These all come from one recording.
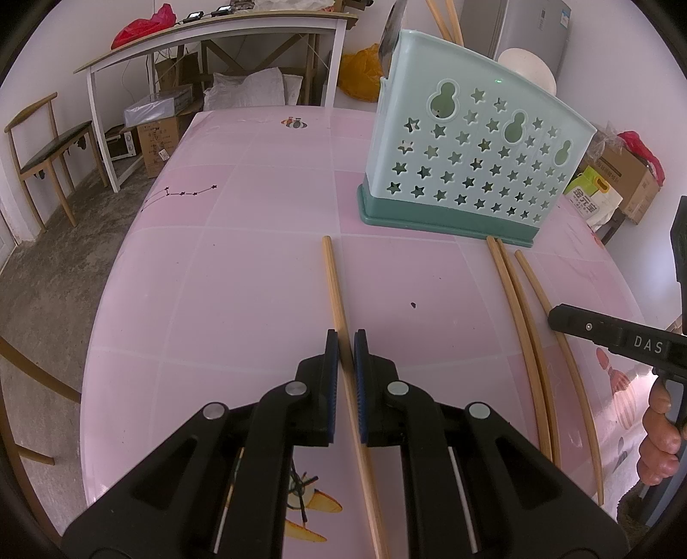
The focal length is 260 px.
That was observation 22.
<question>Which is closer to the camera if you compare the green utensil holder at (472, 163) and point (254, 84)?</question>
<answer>the green utensil holder at (472, 163)</answer>
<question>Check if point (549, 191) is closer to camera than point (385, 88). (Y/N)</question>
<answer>N</answer>
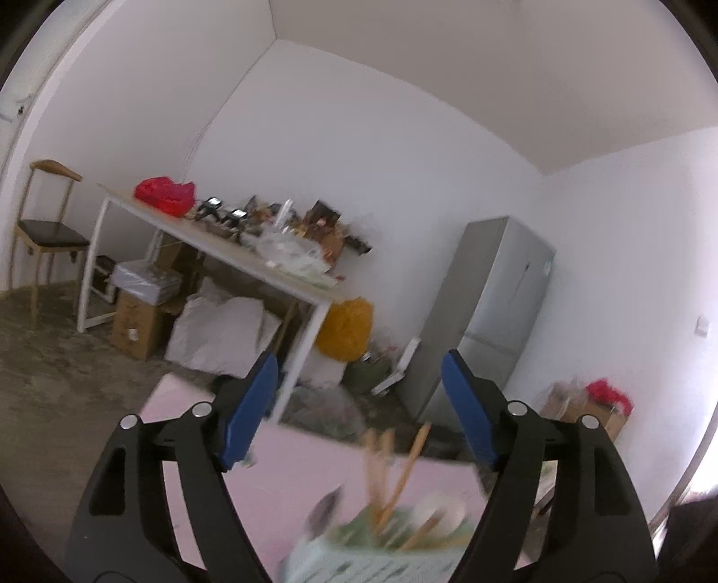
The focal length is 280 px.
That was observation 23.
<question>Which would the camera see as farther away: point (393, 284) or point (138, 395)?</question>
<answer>point (393, 284)</answer>
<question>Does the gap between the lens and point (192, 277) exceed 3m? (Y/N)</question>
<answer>N</answer>
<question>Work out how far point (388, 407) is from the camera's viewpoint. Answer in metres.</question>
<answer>1.906m</answer>
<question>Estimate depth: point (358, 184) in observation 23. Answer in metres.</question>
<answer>2.129m</answer>
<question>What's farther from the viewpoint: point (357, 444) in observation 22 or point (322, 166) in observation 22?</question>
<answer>point (322, 166) in observation 22</answer>
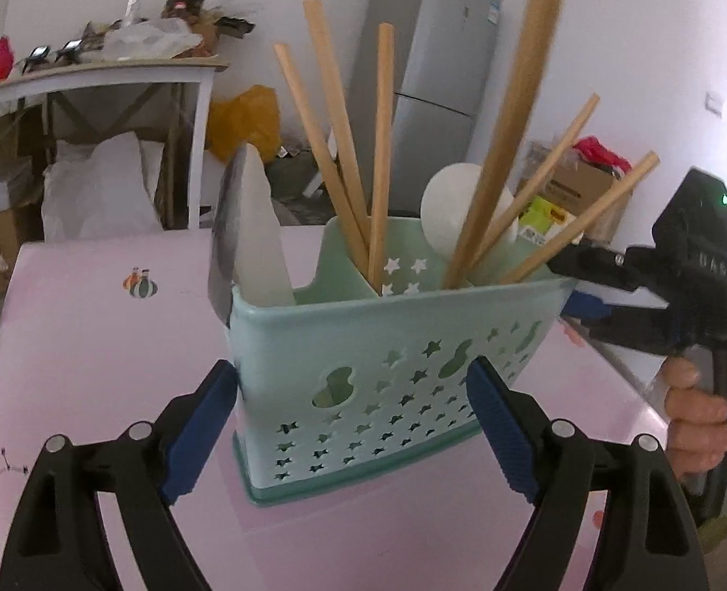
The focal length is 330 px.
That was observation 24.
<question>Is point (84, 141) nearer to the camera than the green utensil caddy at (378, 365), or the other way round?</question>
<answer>the green utensil caddy at (378, 365)</answer>
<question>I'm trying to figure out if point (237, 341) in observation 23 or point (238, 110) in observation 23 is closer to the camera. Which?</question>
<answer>point (237, 341) in observation 23</answer>
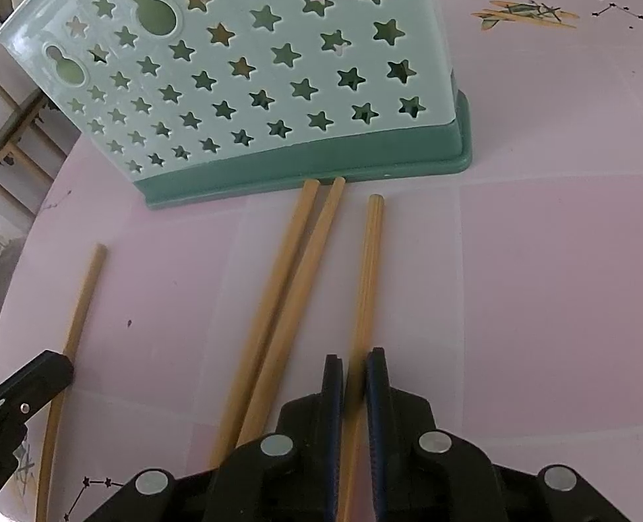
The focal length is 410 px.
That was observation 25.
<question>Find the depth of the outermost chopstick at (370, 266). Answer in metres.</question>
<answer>0.148m</answer>
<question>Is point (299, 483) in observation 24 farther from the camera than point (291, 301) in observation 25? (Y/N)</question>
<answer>Y</answer>
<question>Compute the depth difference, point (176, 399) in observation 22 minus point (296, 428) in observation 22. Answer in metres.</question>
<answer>0.035m</answer>
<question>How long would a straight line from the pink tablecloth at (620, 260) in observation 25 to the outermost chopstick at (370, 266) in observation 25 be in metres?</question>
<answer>0.092m</answer>
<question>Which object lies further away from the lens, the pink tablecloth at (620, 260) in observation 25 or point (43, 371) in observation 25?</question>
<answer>point (43, 371) in observation 25</answer>
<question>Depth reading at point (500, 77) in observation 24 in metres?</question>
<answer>1.583m</answer>
